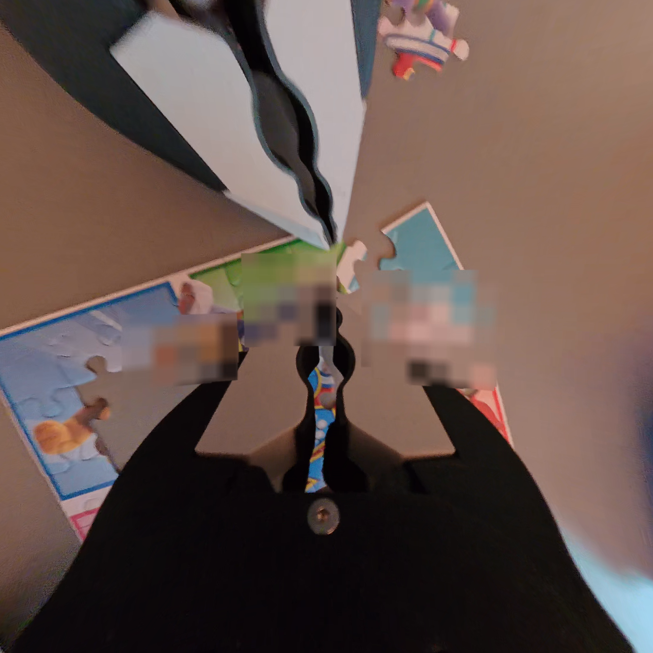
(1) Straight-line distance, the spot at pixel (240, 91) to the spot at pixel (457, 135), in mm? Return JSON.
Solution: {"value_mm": 134}
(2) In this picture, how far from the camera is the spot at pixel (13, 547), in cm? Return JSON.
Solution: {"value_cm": 15.3}
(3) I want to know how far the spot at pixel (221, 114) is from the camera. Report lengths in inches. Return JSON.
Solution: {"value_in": 3.2}
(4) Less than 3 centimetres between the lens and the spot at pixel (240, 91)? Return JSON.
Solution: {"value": false}
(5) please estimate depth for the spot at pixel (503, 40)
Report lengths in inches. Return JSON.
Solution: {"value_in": 6.0}
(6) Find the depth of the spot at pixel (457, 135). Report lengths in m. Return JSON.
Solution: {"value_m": 0.157}
